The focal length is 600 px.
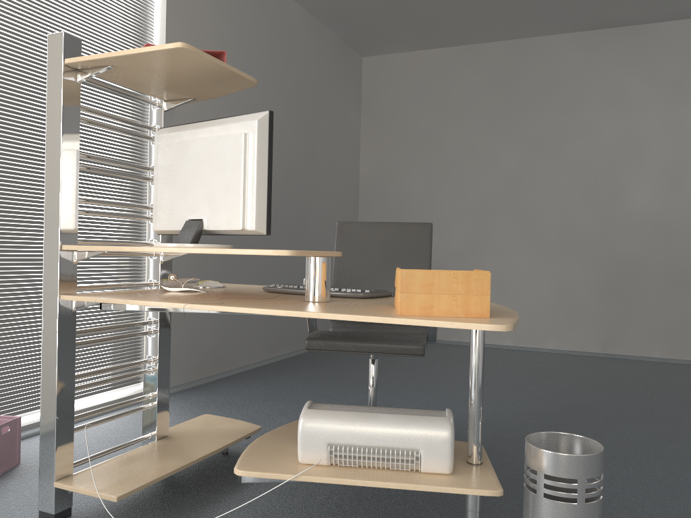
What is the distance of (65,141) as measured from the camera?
1905 mm

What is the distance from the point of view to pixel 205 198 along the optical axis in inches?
74.1

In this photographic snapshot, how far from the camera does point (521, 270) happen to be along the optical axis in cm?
575

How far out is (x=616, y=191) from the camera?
542 centimetres

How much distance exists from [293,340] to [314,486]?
2.90 m

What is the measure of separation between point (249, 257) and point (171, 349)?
103 centimetres

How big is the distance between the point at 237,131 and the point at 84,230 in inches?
66.8

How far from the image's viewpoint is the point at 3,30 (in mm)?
2692

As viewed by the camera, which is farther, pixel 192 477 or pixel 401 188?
pixel 401 188

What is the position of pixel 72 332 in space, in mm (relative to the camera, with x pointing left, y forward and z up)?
(889, 1949, -241)

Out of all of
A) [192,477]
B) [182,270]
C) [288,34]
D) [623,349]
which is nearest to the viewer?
[192,477]

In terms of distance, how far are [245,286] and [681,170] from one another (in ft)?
14.4

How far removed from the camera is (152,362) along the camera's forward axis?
2.34 metres

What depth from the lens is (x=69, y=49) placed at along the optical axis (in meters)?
1.91

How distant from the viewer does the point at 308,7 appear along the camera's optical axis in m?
5.15

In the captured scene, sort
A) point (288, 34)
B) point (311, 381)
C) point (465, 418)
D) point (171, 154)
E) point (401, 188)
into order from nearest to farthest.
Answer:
point (171, 154) < point (465, 418) < point (311, 381) < point (288, 34) < point (401, 188)

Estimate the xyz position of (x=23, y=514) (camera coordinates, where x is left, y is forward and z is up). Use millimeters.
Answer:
(1058, 1970, -841)

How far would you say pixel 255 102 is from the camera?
450cm

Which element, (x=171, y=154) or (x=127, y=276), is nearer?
(x=171, y=154)

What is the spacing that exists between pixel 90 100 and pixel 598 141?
171 inches

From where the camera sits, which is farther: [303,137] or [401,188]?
[401,188]

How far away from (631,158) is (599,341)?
66.0 inches

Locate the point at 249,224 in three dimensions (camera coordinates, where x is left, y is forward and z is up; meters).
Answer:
(0.29, 1.79, 0.10)
